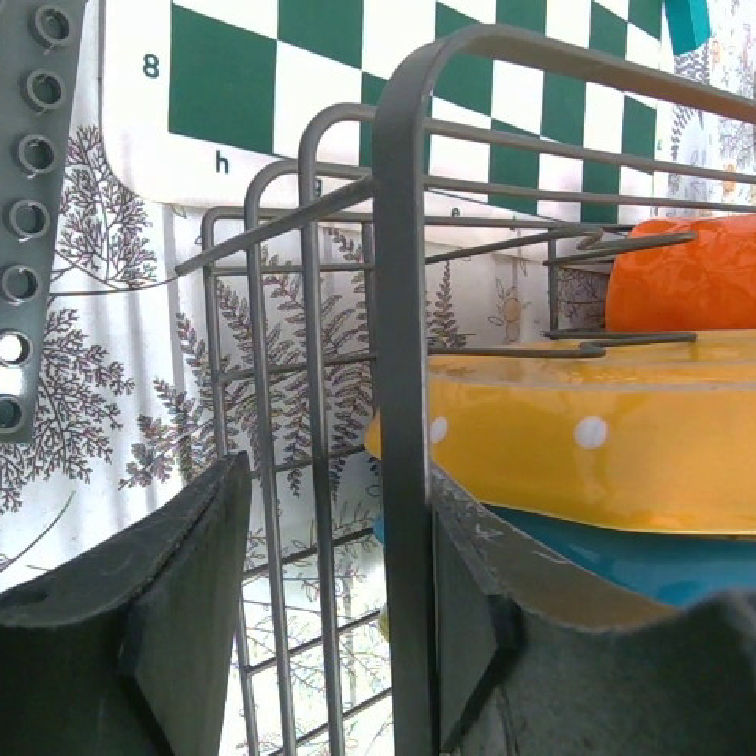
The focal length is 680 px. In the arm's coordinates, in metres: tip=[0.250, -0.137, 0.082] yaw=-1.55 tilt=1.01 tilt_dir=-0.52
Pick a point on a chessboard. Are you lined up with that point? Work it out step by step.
Chessboard: pixel (227, 70)
Where the gripper would land if lowered vertically: (172, 434)
Gap right in the image ≈ 0.017 m
Gap up in the image ≈ 0.113 m
Image right, in the arm's axes = (cos(yaw), sin(yaw)) = (cos(-1.55), sin(-1.55)) = (0.021, -1.000)
Image up, in the arm's axes = (-sin(yaw), cos(yaw)) = (1.000, 0.021)
Move = gap right × image right + gap up × image up = 0.017 × (0.021, -1.000) + 0.113 × (1.000, 0.021) = (0.113, -0.015) m
Target = tip + move = (0.250, -0.137) + (0.113, -0.015) = (0.363, -0.152) m
Distance to move = √(0.113² + (-0.015)²) = 0.114 m
Lined up (within 0.02 m)? 0.114 ≥ 0.02, so no
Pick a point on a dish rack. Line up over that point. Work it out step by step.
Dish rack: pixel (389, 185)
Where the gripper would land if lowered vertically: (172, 434)
Gap right in the image ≈ -0.012 m, after correcting for the viewing angle (in raw pixels, the point is right of the landing spot)
Gap up in the image ≈ 0.054 m
Image right, in the arm's axes = (cos(yaw), sin(yaw)) = (cos(-1.55), sin(-1.55)) = (0.021, -1.000)
Image up, in the arm's axes = (-sin(yaw), cos(yaw)) = (1.000, 0.021)
Move = gap right × image right + gap up × image up = -0.012 × (0.021, -1.000) + 0.054 × (1.000, 0.021) = (0.054, 0.013) m
Target = tip + move = (0.250, -0.137) + (0.054, 0.013) = (0.304, -0.124) m
Distance to move = √(0.054² + 0.013²) = 0.056 m
Lined up before the move (within 0.02 m)? 0.056 ≥ 0.02, so no
